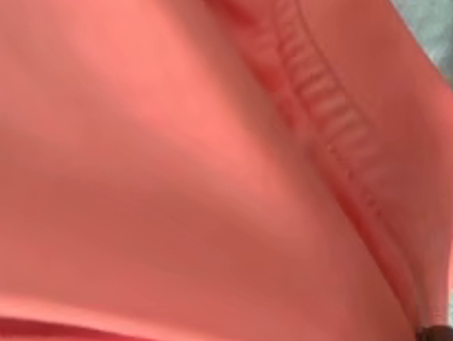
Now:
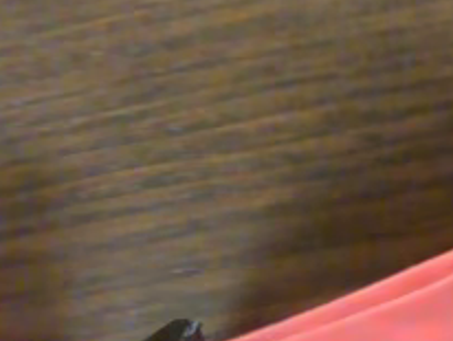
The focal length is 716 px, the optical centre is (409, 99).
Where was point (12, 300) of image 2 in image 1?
out of view
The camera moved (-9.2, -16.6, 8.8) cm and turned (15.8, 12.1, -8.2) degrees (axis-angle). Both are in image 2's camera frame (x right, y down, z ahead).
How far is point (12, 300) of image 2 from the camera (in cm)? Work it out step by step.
In image 1: out of view, so can't triangulate
Depth ~ 10.5 cm
